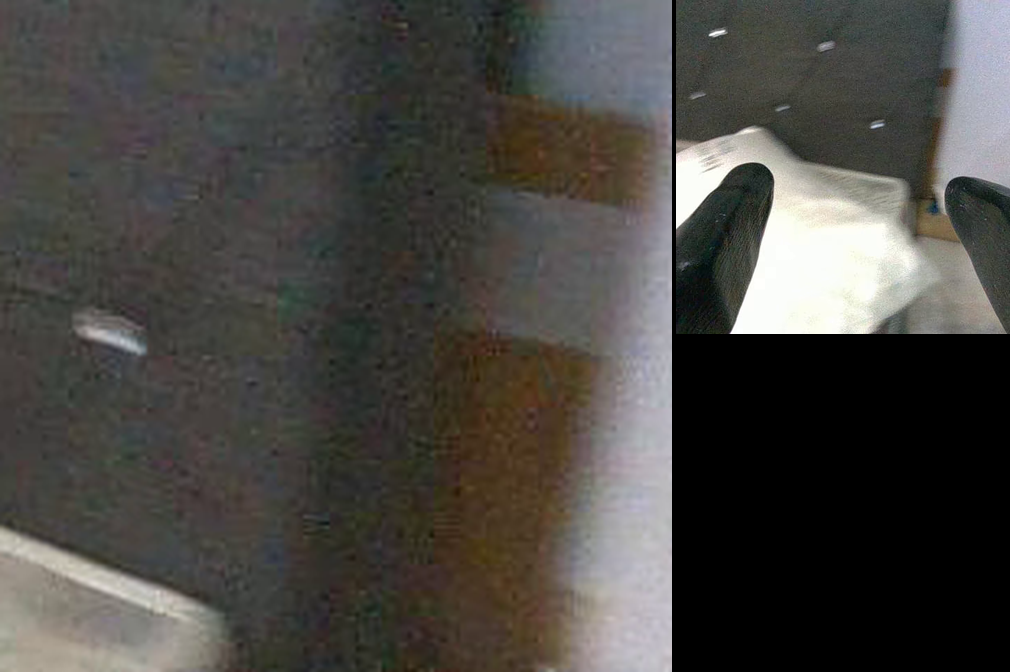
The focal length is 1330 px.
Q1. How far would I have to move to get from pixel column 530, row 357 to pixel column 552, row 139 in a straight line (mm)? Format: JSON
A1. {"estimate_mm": 149}

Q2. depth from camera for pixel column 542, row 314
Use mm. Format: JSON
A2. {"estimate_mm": 955}

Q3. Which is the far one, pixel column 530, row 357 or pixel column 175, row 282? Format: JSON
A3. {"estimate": "pixel column 530, row 357"}

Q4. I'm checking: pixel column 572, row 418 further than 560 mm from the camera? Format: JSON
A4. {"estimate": true}

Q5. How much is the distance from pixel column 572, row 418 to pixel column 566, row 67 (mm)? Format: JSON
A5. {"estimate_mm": 246}

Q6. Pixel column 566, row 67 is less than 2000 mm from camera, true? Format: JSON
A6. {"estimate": true}

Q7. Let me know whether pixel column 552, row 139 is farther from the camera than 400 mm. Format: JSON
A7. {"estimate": true}

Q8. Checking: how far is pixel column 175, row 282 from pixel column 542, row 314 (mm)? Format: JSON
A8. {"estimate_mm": 368}

